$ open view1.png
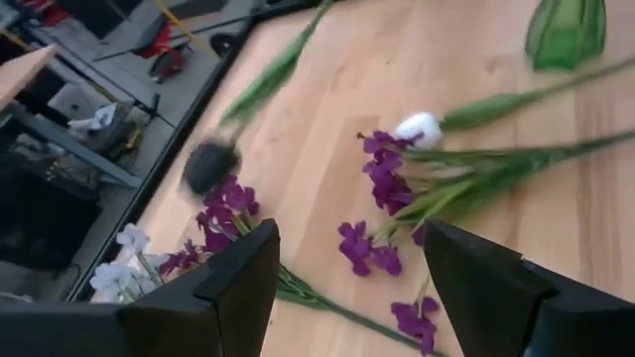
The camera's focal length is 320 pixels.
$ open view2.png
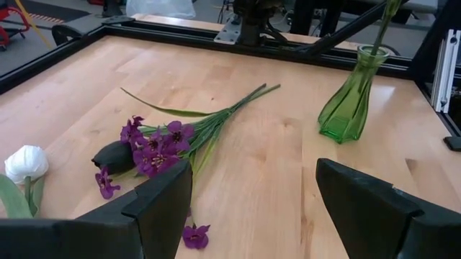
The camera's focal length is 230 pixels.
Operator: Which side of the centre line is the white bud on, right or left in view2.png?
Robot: left
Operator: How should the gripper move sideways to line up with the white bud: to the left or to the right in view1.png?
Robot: right
